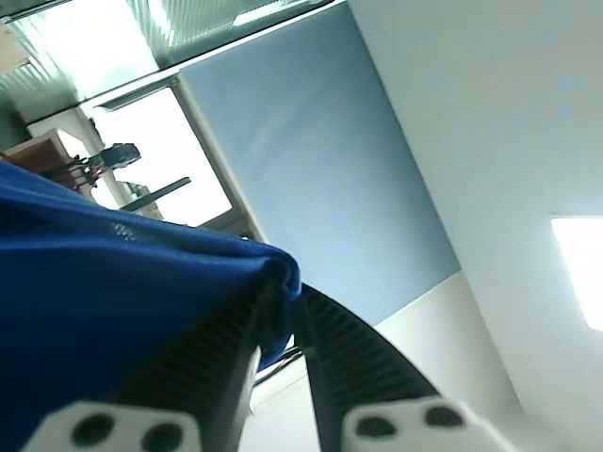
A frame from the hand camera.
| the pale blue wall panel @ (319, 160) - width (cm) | 103.4 |
